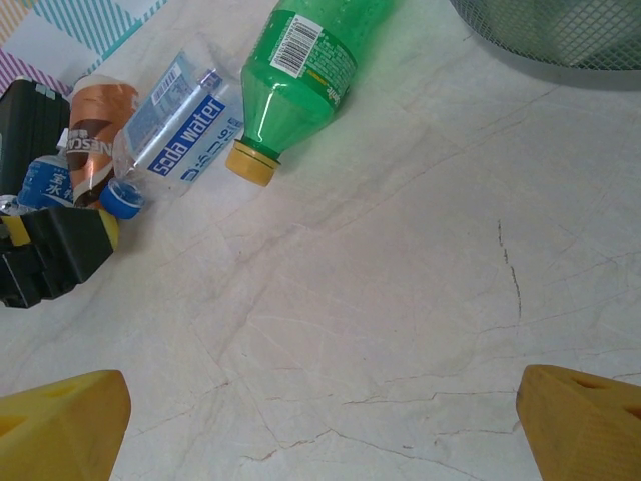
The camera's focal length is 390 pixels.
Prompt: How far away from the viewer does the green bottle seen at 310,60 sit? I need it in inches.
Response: 8.4 in

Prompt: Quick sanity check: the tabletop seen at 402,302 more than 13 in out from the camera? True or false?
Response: false

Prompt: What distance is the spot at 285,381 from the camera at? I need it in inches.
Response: 9.1 in

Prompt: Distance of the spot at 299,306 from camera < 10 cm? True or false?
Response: false

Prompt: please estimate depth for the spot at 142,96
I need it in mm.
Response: 423 mm

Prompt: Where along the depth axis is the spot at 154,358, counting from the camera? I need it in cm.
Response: 30.7 cm

